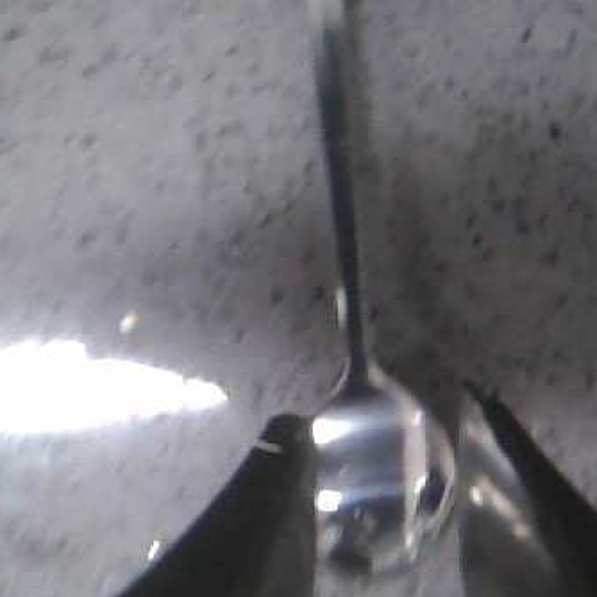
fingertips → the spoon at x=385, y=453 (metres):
0.068
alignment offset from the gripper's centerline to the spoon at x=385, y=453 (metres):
left by 0.002, down by 0.036
